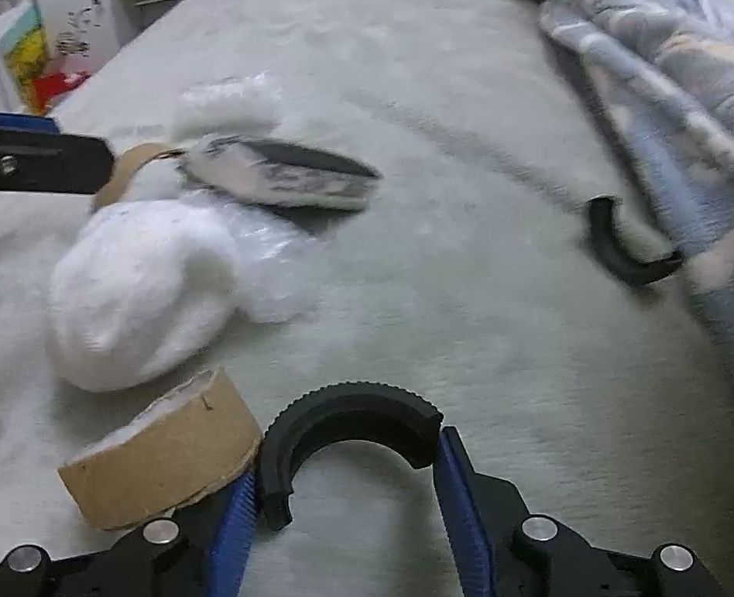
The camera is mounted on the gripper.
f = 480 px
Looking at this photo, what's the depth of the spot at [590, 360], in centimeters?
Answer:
15.6 cm.
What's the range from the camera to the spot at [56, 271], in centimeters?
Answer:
10.8 cm.
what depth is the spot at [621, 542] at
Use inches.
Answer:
4.3 in.
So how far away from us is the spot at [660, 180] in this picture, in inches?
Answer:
8.5 in.
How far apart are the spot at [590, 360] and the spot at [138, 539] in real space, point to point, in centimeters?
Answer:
15.0 cm.
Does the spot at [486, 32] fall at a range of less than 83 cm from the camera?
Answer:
Yes.
